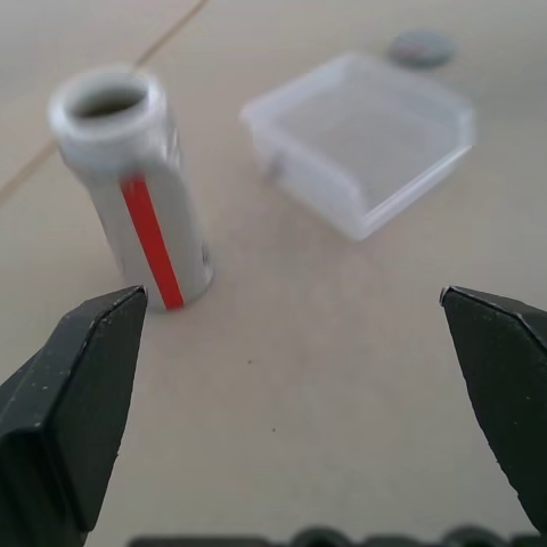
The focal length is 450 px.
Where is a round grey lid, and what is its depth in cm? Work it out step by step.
Location: (422, 47)
Edge pixels: (391, 43), (454, 54)
Size in pixels = √((454 - 391)² + (54 - 43)²) = 64 px
Real size ≈ 4.9 cm
Distance from the camera = focal length × real size / size in pixels = 450 × 4.9 / 64 = 34.5 cm
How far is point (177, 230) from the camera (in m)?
0.19
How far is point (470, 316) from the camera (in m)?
0.09
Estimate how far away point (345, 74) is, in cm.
30.5
